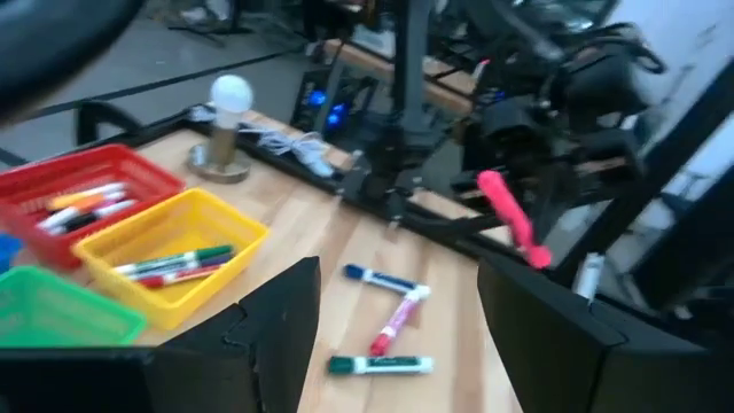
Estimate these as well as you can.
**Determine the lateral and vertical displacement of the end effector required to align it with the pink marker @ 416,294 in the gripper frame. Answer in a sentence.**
Move the gripper 5.3 cm to the right and 22.5 cm down.

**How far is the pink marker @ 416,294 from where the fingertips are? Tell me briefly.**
roughly 41.1 cm

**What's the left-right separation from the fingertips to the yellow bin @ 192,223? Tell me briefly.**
That's 23.1 cm to the left.

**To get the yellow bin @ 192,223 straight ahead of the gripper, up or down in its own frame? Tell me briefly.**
It's down.

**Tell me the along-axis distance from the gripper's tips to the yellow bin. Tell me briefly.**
Around 32.9 cm to go.

